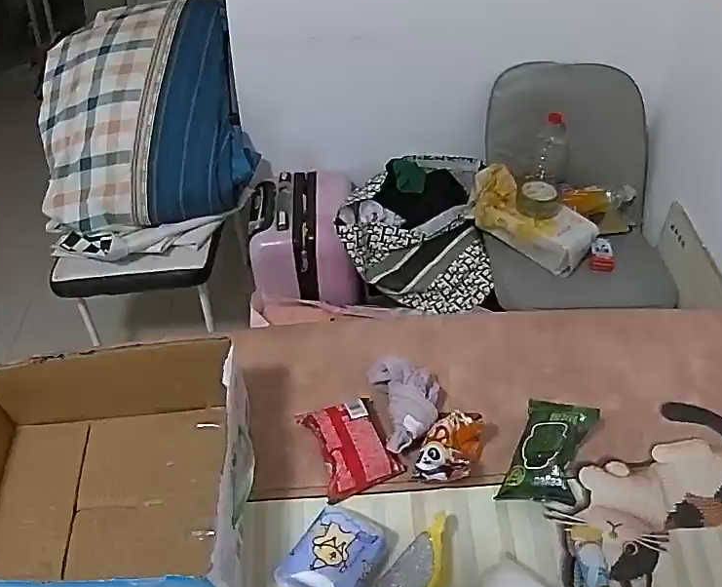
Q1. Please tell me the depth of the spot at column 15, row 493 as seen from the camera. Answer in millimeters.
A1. 600 mm

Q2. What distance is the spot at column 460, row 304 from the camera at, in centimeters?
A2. 127.8 cm

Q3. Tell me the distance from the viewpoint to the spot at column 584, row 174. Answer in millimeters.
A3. 1343 mm

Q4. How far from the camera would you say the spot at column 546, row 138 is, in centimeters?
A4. 131.3 cm

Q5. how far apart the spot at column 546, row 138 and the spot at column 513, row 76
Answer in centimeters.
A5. 16.5 cm

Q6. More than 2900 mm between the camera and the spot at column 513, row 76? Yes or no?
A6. no

